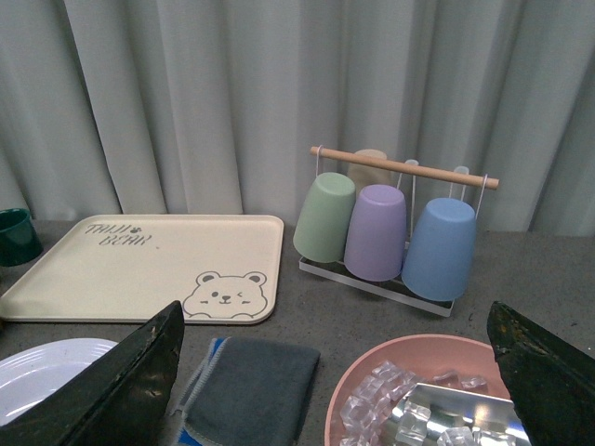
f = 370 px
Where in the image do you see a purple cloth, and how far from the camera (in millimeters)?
can't see any purple cloth
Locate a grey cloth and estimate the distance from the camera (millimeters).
(256, 381), 383 millimetres
